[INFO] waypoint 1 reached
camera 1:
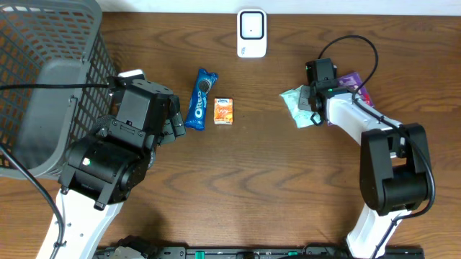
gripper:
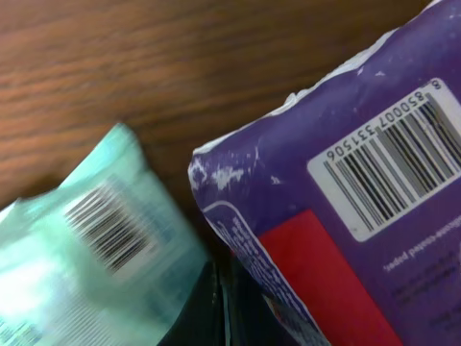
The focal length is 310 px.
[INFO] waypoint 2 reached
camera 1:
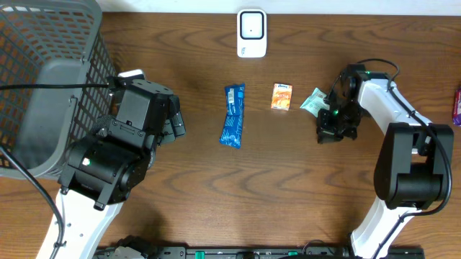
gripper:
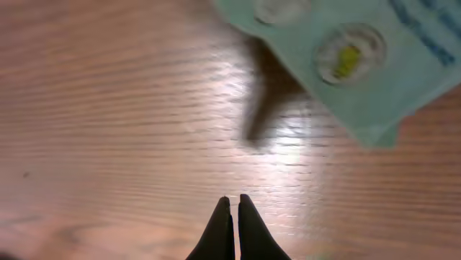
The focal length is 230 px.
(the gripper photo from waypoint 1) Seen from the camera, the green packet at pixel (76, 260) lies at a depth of 97 mm.
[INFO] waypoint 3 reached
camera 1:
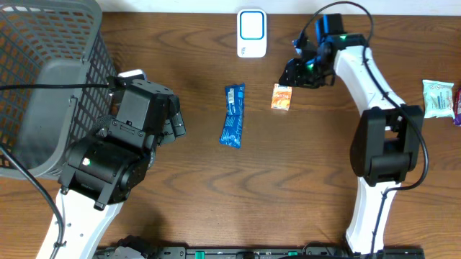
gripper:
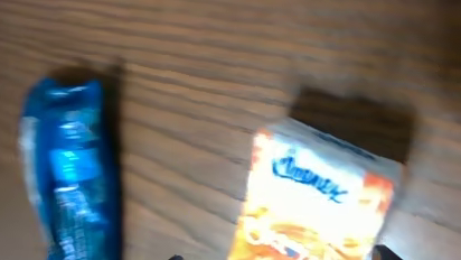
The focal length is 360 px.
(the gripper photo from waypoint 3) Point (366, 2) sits 129 mm from the camera.
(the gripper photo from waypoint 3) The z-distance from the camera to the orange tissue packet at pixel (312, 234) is 127 mm.
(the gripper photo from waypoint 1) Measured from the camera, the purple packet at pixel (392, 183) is 69 mm away.
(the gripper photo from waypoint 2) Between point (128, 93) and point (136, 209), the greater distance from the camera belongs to point (136, 209).
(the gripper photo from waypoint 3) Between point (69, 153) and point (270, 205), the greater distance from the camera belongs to point (69, 153).
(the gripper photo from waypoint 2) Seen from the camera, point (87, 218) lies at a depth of 204 mm.
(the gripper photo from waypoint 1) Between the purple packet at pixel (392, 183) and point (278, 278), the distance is 34 mm.
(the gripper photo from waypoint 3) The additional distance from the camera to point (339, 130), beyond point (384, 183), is 29 mm.
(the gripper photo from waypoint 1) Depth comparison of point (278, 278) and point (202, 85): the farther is point (202, 85).
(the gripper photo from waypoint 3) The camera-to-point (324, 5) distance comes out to 137 mm.
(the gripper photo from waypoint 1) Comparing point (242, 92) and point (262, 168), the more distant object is point (242, 92).
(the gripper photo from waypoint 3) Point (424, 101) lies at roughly 125 mm from the camera.
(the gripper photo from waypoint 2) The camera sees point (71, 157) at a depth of 146 mm.
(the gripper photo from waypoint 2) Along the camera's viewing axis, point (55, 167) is 159 mm out.
